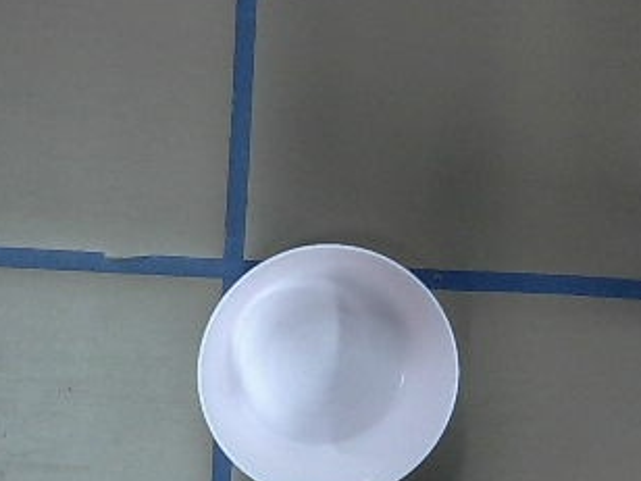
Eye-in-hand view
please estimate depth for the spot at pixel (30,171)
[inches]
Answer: 19in
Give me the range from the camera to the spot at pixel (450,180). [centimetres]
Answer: 48cm
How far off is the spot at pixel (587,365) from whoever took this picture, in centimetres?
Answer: 49cm
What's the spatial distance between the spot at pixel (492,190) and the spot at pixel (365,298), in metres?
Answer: 0.08m
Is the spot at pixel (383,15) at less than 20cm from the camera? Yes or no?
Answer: no
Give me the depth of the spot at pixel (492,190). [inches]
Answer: 19in
